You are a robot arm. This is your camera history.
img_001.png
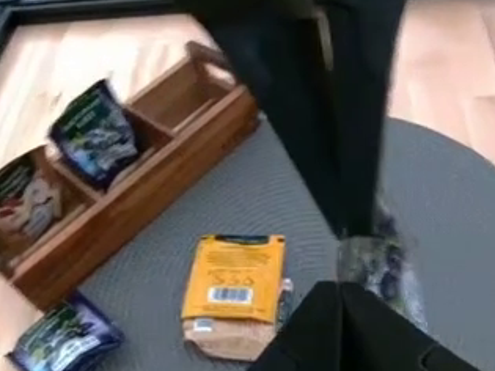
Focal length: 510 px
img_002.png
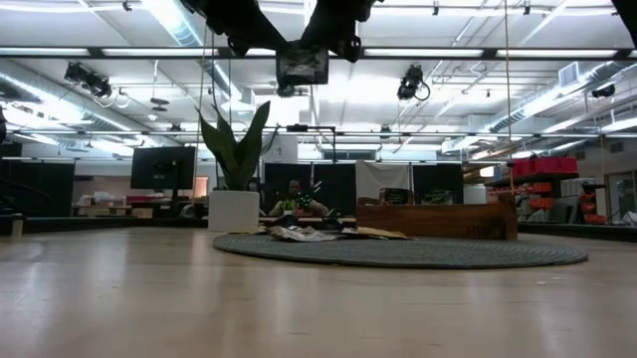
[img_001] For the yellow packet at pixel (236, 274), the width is 6.9 cm.
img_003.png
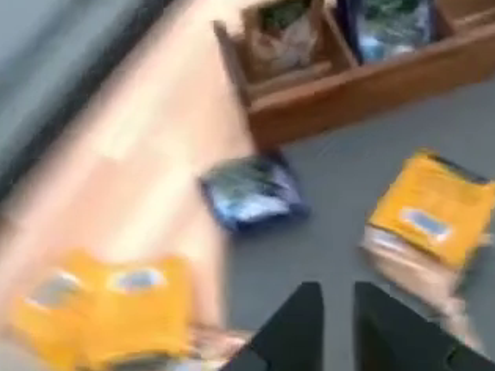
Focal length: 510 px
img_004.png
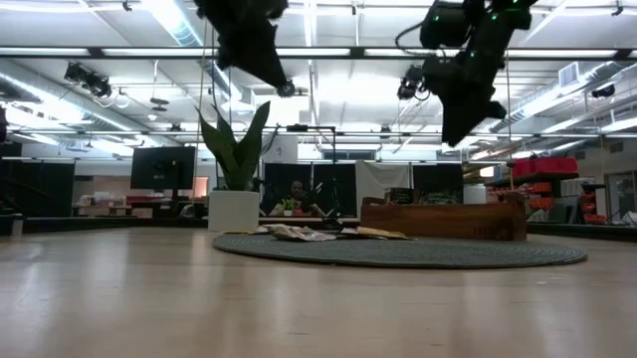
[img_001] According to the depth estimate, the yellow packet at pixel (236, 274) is 37.1 cm from the camera.
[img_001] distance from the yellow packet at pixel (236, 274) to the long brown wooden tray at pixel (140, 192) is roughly 9.8 cm
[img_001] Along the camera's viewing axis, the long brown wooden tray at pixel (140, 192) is 38.8 cm out.
